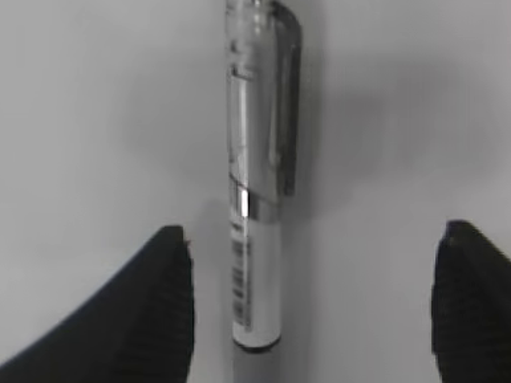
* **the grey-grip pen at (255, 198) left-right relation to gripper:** left
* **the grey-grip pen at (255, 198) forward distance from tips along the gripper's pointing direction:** 23 mm
